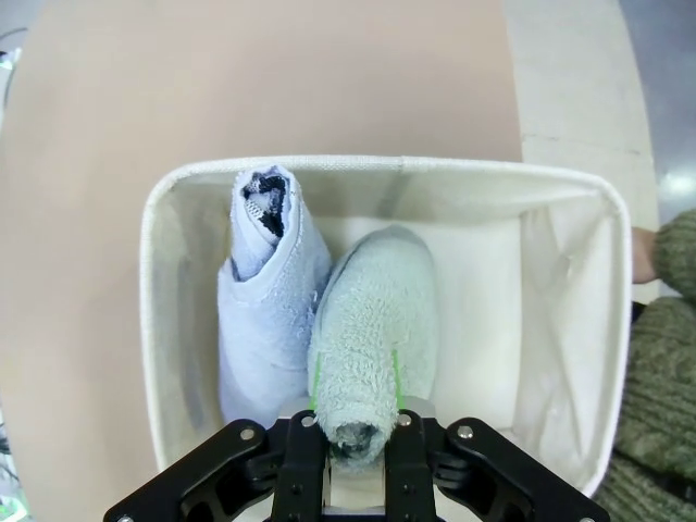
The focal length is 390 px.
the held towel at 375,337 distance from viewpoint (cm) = 13.2
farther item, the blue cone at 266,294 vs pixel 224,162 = pixel 224,162
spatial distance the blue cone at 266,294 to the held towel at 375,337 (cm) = 4.6
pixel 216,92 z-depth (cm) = 33.1
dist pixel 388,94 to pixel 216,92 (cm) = 16.0
